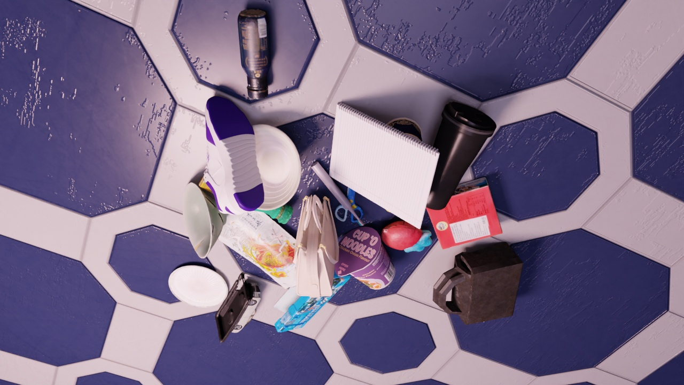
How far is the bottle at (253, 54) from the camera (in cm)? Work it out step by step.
Edges: (250, 9), (257, 99)
Real size ~ 17.0 cm
Apparent size = sqrt((257 - 250)**2 + (99 - 9)**2) = 90 px
Focal length ~ 490 px
Depth = focal length * real size / apparent size = 490 * 17.0 / 90 = 92.6 cm
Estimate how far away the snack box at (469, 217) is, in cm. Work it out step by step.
Edges: (431, 223), (494, 204)
Real size ~ 14.8 cm
Apparent size = sqrt((494 - 431)**2 + (223 - 204)**2) = 66 px
Depth = focal length * real size / apparent size = 490 * 14.8 / 66 = 109.9 cm
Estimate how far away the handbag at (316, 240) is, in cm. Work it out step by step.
Edges: (316, 195), (316, 297)
Real size ~ 22.4 cm
Apparent size = 297 - 195 = 102 px
Depth = focal length * real size / apparent size = 490 * 22.4 / 102 = 107.6 cm
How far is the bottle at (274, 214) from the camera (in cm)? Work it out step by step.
Edges: (198, 185), (292, 215)
Real size ~ 22.0 cm
Apparent size = sqrt((292 - 198)**2 + (215 - 185)**2) = 99 px
Depth = focal length * real size / apparent size = 490 * 22.0 / 99 = 108.9 cm
